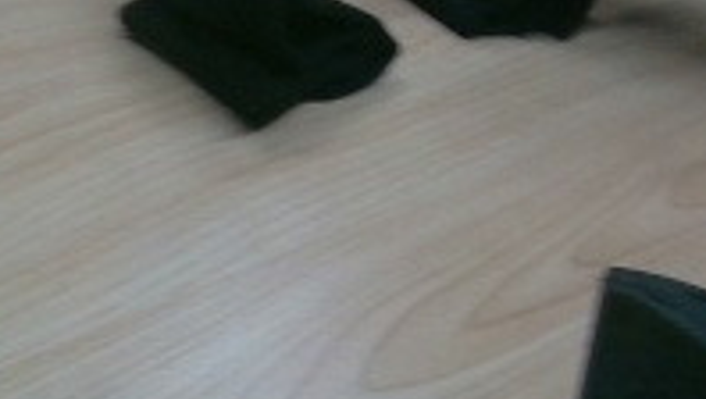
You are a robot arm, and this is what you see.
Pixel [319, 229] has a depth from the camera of 22.2 cm.
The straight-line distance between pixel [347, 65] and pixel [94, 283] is 13.0 cm.
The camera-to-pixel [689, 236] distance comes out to 26.9 cm.
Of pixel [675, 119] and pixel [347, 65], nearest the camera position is pixel [347, 65].
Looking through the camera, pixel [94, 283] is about 18.2 cm away.
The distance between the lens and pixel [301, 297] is 19.9 cm.
